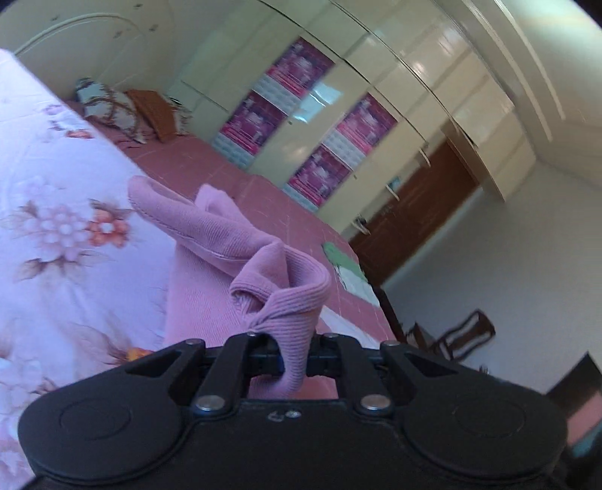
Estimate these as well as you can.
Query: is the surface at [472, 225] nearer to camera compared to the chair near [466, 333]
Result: Nope
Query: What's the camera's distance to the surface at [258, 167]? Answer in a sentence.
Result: Seen from the camera, the surface at [258, 167] lies at a depth of 2.39 m.
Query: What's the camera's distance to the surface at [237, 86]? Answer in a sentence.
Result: Along the camera's viewing axis, the surface at [237, 86] is 2.01 m out.
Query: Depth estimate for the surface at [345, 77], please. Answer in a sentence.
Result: The surface at [345, 77] sits 2.00 m from the camera.
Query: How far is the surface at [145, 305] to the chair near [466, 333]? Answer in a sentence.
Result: The vector from the surface at [145, 305] to the chair near [466, 333] has a length of 2.84 m.
